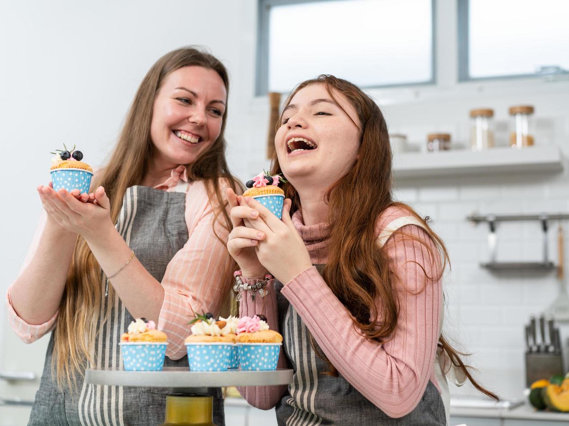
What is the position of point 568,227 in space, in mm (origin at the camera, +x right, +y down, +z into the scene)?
(1549, 82, 3842)

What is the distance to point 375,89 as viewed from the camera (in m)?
4.44

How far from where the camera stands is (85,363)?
1.77 m

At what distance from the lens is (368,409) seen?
1479 millimetres

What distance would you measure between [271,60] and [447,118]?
4.26ft

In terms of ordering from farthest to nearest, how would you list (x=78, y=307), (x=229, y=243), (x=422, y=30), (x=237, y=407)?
(x=422, y=30), (x=237, y=407), (x=78, y=307), (x=229, y=243)

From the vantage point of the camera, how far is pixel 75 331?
1.78 meters

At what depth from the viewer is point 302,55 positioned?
4692mm

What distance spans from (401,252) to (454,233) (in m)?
2.66

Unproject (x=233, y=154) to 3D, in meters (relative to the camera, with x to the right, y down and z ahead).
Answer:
(-0.33, -0.38, 4.50)

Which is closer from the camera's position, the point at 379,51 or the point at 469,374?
the point at 469,374

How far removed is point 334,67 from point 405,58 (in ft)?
1.51

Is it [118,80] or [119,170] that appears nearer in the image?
[119,170]

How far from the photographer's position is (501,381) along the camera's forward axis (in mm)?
3838

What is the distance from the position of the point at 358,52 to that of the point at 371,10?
0.28 meters

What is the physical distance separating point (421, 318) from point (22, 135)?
13.3 ft

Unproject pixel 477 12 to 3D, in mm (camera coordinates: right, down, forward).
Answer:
(1181, -1225, 4303)

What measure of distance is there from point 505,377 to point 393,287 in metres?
2.68

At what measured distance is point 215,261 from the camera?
1771 millimetres

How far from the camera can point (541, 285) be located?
12.7 feet

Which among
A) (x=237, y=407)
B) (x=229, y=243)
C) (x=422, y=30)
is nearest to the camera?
(x=229, y=243)

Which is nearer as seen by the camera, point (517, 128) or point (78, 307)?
point (78, 307)

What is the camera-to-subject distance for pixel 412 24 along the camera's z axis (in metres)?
4.45
